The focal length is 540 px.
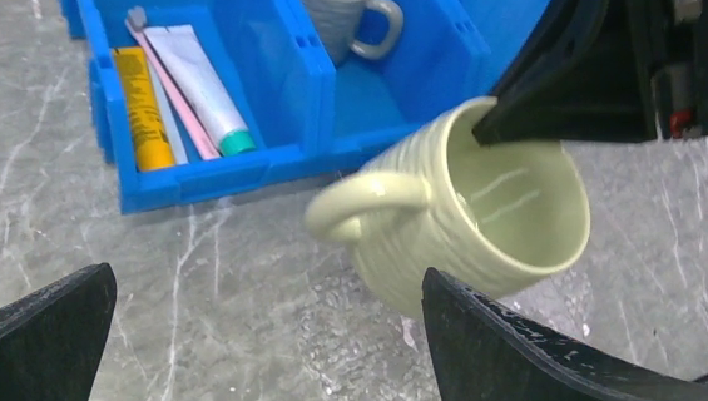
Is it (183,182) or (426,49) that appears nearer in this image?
(183,182)

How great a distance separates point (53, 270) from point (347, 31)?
13.10 inches

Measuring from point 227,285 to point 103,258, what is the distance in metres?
0.09

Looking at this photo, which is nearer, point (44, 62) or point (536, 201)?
point (536, 201)

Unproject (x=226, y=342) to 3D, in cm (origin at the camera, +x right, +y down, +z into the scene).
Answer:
(-9.4, 10.4, 38.4)

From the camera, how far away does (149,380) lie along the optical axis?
352mm

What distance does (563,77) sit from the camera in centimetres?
24.3

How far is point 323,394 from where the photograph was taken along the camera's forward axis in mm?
393

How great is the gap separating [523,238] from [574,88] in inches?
3.50

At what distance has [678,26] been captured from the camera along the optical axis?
0.690 feet

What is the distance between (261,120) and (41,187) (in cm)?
18.9

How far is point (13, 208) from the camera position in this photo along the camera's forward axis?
37.3 cm

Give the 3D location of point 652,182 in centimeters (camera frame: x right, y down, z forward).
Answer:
(33.3, -2.0, 65.1)

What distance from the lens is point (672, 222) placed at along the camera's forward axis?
0.63 metres

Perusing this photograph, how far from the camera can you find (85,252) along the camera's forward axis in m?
0.38

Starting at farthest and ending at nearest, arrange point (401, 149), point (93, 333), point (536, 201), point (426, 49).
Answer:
point (426, 49), point (536, 201), point (401, 149), point (93, 333)

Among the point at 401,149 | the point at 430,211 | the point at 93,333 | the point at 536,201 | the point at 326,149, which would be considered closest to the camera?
the point at 93,333

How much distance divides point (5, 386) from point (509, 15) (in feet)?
2.04

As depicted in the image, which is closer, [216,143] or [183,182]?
[183,182]

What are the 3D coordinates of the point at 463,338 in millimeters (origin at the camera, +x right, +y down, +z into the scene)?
(23, 29, 117)

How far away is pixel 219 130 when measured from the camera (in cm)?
43.7

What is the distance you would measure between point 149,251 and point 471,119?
25.4cm

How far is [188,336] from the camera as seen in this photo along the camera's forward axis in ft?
1.24
